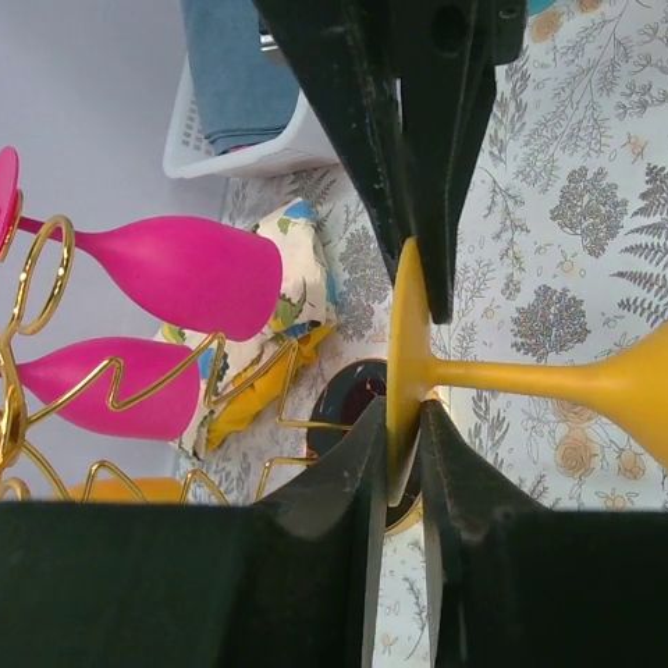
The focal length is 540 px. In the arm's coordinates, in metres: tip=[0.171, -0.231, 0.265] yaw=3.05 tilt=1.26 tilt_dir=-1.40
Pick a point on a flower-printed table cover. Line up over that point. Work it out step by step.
Flower-printed table cover: at (664, 167)
Spot straight below the gripper: (654, 462)
Error right in the image ≈ 0.033 m
Error up in the image ≈ 0.197 m
Image right, in the arm's axes = (cos(yaw), sin(yaw)) = (cos(3.05), sin(3.05)) = (-0.996, 0.091)
Image up, in the arm's axes = (-sin(yaw), cos(yaw)) = (-0.091, -0.996)
Move = error right × image right + error up × image up = 0.033 × (-0.996, 0.091) + 0.197 × (-0.091, -0.996) = (-0.051, -0.193) m
Goal = tip + move = (0.171, -0.231) + (-0.051, -0.193) = (0.120, -0.424) m
Length of the move = √((-0.051)² + (-0.193)²) = 0.200 m
Lined up to begin with (within 0.02 m)? 0.200 ≥ 0.02, so no
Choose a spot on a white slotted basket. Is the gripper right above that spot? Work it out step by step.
White slotted basket: at (302, 146)
Spot straight below the gripper: (654, 462)
Error right in the image ≈ -0.260 m
Error up in the image ≈ 0.301 m
Image right, in the arm's axes = (cos(yaw), sin(yaw)) = (cos(3.05), sin(3.05)) = (-0.996, 0.091)
Image up, in the arm's axes = (-sin(yaw), cos(yaw)) = (-0.091, -0.996)
Move = error right × image right + error up × image up = -0.260 × (-0.996, 0.091) + 0.301 × (-0.091, -0.996) = (0.232, -0.323) m
Goal = tip + move = (0.171, -0.231) + (0.232, -0.323) = (0.403, -0.554) m
Length of the move = √(0.232² + (-0.323)²) = 0.398 m
Lined up (within 0.02 m)? 0.398 ≥ 0.02, so no
